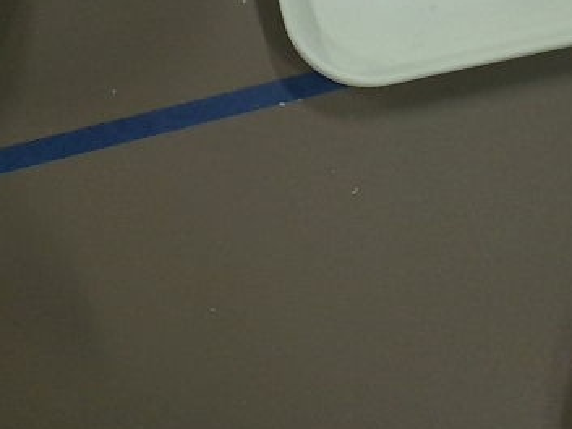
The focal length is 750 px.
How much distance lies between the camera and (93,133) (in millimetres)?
289

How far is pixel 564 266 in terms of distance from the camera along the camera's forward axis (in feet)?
1.019

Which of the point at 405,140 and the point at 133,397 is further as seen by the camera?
the point at 405,140

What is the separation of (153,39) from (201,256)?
0.292 feet

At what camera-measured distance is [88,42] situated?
0.958 ft

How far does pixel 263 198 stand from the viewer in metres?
0.297

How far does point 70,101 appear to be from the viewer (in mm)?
289

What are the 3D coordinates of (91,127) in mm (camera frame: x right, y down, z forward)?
(-76, -34, 289)

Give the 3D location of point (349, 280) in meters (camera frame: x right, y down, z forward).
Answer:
(0.024, 0.026, 0.299)

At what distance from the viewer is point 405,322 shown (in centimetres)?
30.1

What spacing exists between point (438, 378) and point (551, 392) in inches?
1.74

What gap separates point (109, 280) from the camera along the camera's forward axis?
0.286 m

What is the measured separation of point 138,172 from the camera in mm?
291

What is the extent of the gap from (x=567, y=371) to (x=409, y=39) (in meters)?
0.143

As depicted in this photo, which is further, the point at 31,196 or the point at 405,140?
the point at 405,140

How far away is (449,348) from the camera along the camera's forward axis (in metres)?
0.302

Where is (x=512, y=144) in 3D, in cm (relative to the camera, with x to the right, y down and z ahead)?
(9.0, -2.8, 31.2)

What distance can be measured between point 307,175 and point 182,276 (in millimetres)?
63

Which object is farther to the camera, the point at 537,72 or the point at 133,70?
the point at 537,72

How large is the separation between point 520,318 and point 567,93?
0.306ft
